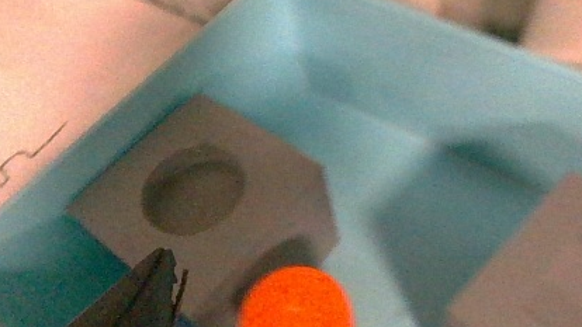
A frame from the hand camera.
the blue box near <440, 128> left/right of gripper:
right
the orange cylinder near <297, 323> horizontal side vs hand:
left
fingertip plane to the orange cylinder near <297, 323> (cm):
7.0
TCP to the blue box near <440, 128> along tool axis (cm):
21.1
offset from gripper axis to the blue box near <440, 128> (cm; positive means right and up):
[5.5, -9.7]
